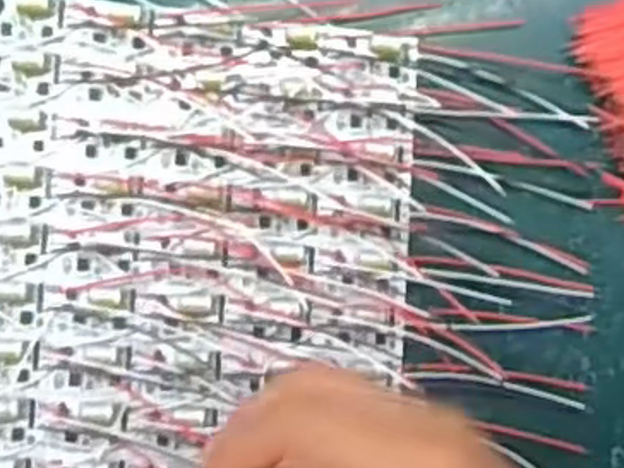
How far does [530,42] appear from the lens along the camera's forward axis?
1.515 ft

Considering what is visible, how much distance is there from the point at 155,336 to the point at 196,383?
0.025 meters

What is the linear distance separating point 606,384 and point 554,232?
0.069m

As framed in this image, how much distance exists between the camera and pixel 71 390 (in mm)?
418

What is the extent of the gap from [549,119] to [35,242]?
0.714 ft

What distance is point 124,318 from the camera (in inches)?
16.64

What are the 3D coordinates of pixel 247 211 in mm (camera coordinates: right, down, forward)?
(-25, -9, 432)

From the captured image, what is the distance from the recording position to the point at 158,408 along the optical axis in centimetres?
42.1

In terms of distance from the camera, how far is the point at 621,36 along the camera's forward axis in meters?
0.461

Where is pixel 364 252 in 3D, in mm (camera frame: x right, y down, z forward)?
(22, 8, 438)

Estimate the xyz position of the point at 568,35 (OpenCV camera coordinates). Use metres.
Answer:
(0.112, -0.087, 0.463)

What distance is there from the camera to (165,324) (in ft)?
1.393

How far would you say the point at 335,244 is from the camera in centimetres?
43.7

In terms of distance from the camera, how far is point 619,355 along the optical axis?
0.449 metres

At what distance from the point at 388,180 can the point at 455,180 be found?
0.028 meters

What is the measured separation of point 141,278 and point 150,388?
0.143 ft

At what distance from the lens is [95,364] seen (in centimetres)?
42.0

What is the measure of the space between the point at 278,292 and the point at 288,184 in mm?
44
